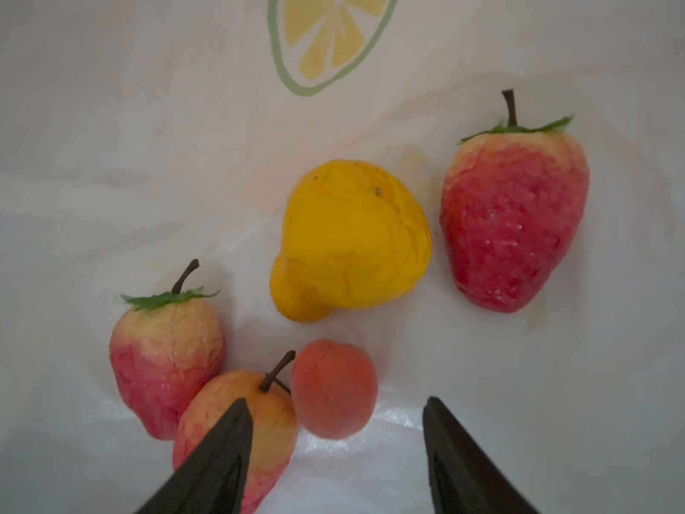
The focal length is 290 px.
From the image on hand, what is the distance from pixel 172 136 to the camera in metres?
0.231

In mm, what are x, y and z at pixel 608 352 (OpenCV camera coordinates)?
(112, 38, 125)

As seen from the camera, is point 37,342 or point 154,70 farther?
point 154,70

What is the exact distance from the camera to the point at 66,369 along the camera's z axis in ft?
0.660

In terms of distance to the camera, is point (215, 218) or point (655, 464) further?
point (215, 218)

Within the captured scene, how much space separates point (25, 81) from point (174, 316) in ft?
1.173

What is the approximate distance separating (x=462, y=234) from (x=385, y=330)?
0.061 m

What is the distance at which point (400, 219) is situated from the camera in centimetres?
11.2

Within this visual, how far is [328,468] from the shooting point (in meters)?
0.143

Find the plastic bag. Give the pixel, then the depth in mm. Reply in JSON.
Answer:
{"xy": [94, 133], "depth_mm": 261}

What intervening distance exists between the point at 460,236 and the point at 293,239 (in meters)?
0.069

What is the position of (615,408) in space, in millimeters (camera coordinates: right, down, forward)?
(111, 57, 121)

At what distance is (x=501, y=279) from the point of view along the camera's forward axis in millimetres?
117

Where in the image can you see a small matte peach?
[333, 378]

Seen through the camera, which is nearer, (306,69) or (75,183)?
(306,69)

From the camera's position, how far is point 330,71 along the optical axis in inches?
7.98

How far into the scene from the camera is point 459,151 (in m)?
0.129

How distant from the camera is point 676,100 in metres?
0.141

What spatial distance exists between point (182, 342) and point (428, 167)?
158mm
